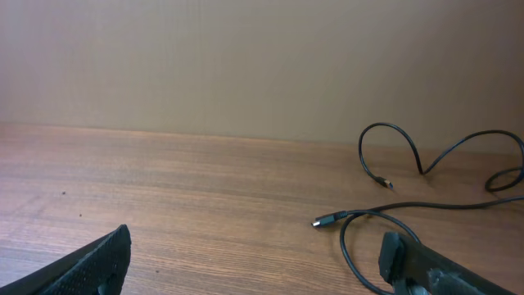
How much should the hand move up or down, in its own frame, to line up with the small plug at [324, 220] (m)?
down 0.177
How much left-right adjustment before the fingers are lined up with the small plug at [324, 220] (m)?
right 0.090
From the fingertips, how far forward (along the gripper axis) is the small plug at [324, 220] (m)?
0.224
